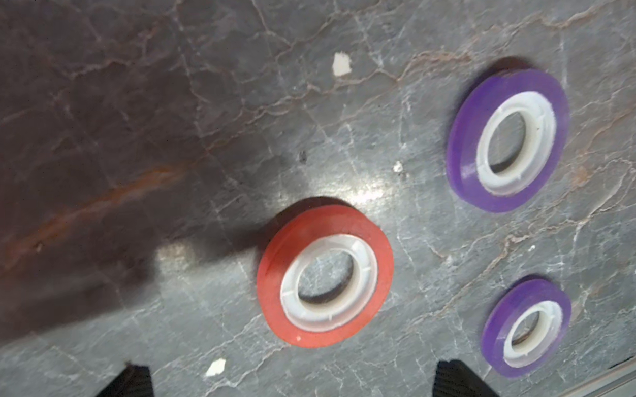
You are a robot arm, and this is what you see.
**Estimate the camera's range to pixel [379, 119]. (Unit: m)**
Maybe 0.124 metres.

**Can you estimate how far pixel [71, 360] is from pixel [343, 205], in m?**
I'd say 0.106 metres.

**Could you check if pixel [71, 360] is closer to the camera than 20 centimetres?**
yes

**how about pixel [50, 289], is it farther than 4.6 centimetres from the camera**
yes

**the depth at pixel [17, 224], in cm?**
Close to 9.2 centimetres.

